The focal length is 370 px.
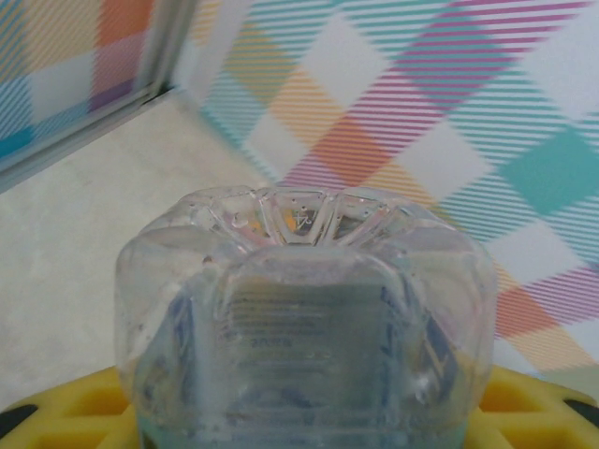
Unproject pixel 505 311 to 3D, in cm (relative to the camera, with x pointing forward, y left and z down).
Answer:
(56.2, -32.6, 13.1)

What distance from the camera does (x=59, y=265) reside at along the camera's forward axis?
386 millimetres

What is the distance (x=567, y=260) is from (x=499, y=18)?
12.21 inches

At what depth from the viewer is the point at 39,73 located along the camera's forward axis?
0.393m

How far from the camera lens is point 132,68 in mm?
534

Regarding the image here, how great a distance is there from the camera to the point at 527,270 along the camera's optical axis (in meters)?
0.501

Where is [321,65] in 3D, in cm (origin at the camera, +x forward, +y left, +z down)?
(45.7, -3.4, -20.1)

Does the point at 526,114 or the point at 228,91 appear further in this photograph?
the point at 228,91

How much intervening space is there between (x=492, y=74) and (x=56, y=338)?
1.689ft

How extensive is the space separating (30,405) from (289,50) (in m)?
0.477

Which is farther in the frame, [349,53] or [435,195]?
[435,195]

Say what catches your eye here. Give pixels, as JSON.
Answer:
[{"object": "clear bottle", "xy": [304, 318]}]

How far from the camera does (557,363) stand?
0.578m

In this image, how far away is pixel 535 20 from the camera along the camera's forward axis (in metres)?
0.334

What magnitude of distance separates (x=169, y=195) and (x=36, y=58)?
7.91 inches

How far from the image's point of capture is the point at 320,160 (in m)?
0.549

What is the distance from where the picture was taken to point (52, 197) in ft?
1.348

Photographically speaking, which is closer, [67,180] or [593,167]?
[593,167]
